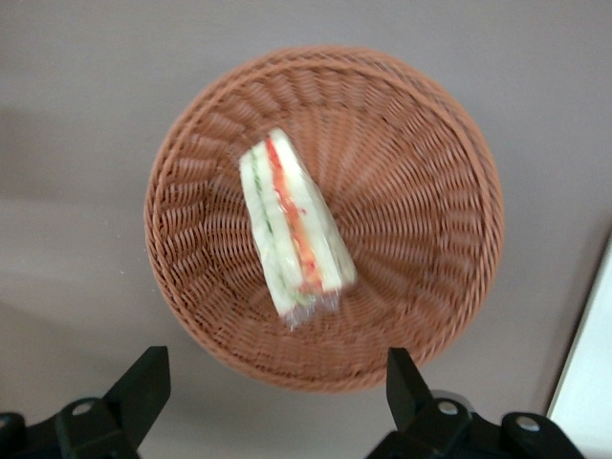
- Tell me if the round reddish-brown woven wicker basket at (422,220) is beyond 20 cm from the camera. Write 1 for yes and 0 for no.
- 1
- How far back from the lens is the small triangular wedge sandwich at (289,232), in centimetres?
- 25.6 cm from the camera.
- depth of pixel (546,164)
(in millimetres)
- It's about 332 mm away.
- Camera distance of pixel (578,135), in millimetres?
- About 325 mm from the camera.
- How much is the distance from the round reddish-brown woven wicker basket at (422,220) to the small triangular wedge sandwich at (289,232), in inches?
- It's about 5.6 in.
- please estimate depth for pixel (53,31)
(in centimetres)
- Approximately 32.2 cm.
